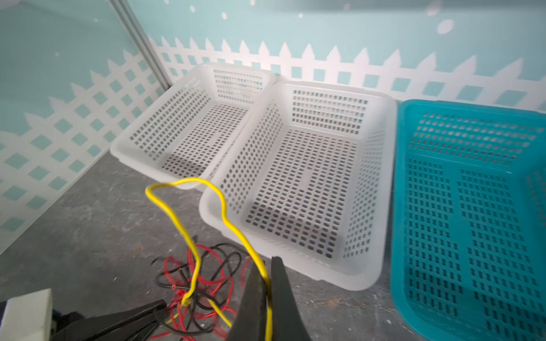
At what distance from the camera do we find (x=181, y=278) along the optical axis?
0.35 meters

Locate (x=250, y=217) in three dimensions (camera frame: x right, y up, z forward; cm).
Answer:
(-3.8, -10.1, 39.6)

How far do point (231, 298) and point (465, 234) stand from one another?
406 mm

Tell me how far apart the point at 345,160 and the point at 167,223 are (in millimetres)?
413

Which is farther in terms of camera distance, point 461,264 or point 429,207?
point 429,207

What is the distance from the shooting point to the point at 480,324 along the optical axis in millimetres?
261

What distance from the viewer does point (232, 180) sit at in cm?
36.2

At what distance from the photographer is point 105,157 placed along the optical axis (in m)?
0.56

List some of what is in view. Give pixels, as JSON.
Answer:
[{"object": "yellow cable", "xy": [193, 250]}]

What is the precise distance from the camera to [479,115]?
1.121 ft

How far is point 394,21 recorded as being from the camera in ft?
1.18

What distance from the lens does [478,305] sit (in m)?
0.27

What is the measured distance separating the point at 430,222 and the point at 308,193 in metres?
0.22

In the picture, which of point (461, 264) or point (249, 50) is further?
point (249, 50)

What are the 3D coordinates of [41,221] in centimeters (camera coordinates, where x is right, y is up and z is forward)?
(-54.5, -12.8, 45.8)

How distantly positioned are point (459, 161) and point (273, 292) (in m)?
0.51

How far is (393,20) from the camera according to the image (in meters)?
0.36
